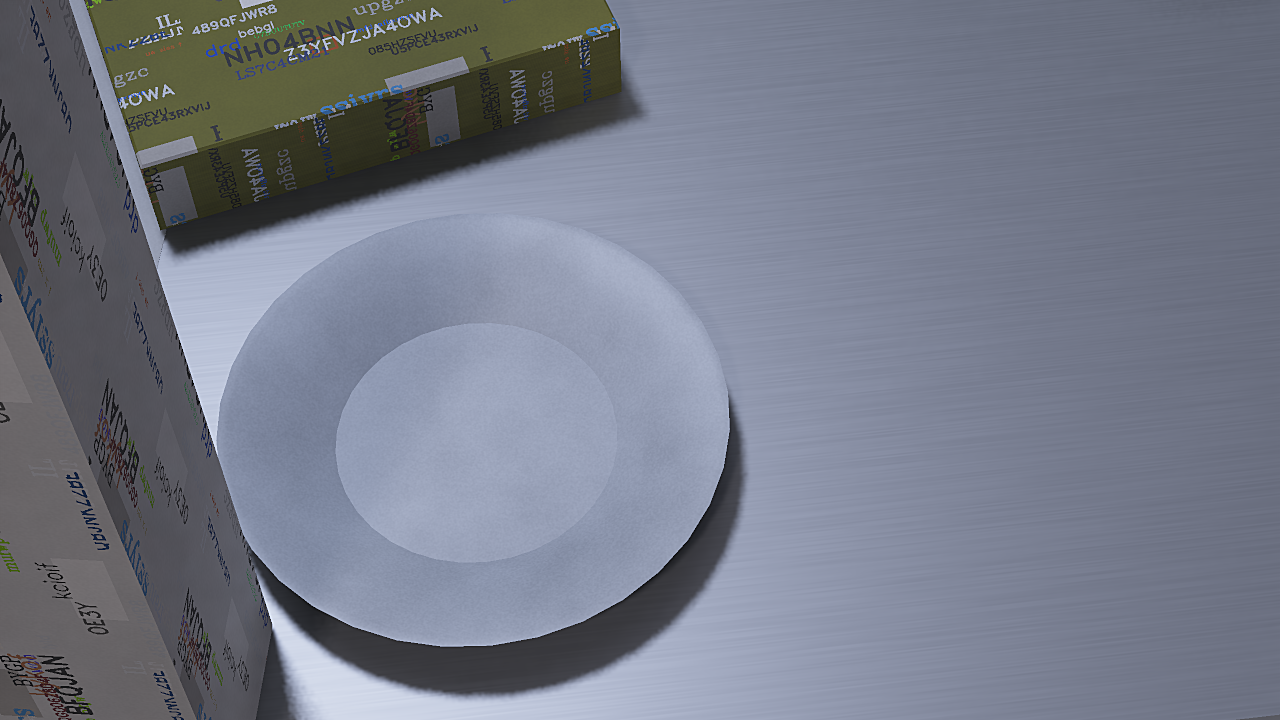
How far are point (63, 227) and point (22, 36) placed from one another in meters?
0.042

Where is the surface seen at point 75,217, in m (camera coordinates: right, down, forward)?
(-0.106, -0.027, 0.415)

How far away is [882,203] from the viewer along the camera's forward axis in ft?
2.272

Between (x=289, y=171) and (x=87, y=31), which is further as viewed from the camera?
(x=87, y=31)

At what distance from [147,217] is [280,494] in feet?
0.398

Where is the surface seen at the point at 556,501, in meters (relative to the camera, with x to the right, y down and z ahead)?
(-0.024, 0.040, 0.629)

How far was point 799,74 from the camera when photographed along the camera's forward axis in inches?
28.45

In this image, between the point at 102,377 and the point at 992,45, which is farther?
the point at 992,45

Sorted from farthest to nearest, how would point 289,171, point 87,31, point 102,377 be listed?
1. point 87,31
2. point 289,171
3. point 102,377

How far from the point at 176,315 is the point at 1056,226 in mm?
273

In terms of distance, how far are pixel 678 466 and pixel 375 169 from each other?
153 millimetres

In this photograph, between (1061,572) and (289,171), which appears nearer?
(1061,572)

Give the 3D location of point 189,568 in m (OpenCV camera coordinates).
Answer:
(-0.105, 0.049, 0.515)

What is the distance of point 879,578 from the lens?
0.618 metres

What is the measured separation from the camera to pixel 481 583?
608mm

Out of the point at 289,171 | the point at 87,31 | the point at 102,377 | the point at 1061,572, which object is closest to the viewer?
the point at 102,377

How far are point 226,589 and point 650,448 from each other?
136 mm

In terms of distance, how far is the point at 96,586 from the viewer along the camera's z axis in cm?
47.5

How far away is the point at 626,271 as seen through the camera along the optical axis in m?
0.660

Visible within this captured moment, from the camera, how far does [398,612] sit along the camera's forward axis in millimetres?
598

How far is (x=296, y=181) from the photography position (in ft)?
2.276

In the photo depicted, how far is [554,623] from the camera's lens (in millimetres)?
593
